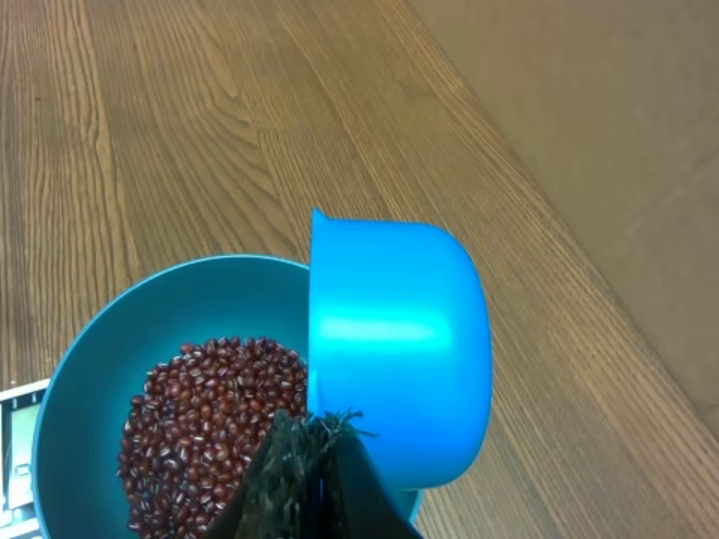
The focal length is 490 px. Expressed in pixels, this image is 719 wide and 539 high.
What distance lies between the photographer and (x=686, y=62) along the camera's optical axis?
0.344 m

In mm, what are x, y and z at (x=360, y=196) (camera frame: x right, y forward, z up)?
(0, 423, 63)

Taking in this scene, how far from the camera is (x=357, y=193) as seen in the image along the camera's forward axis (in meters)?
0.423

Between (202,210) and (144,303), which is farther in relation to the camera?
(202,210)

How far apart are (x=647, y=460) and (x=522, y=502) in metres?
0.105

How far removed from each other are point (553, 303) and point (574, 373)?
0.060 meters

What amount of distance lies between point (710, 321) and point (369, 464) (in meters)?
0.382

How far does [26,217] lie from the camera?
0.341 metres

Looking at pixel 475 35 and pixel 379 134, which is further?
pixel 475 35

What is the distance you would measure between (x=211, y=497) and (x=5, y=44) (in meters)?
0.457

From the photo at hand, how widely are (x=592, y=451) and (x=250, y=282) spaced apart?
26.4 centimetres

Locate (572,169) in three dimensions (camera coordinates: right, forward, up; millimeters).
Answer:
(188, 444, 89)

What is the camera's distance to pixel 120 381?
240 millimetres

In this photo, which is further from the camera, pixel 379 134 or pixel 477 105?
pixel 477 105

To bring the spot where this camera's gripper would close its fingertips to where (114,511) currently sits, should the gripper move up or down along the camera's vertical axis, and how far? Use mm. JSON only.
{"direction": "down", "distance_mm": 80}

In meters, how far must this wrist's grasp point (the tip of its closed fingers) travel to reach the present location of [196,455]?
0.175

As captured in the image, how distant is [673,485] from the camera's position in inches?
13.64

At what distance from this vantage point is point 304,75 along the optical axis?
1.618 ft

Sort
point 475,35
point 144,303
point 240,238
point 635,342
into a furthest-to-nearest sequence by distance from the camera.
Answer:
point 475,35 > point 635,342 > point 240,238 > point 144,303

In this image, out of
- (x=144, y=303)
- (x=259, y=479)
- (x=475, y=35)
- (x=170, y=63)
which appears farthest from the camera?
(x=475, y=35)

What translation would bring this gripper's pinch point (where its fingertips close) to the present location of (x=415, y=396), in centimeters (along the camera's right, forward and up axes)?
(1.9, 1.4, 0.6)

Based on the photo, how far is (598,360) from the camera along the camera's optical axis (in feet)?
1.274

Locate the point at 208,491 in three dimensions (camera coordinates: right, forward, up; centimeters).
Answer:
(-7.4, 23.4, -10.9)

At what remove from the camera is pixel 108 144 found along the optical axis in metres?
0.392

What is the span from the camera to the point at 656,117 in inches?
14.56

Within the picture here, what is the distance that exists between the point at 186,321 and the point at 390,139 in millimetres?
286

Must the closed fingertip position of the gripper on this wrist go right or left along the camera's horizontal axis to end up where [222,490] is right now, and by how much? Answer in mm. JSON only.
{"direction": "left", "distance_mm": 61}
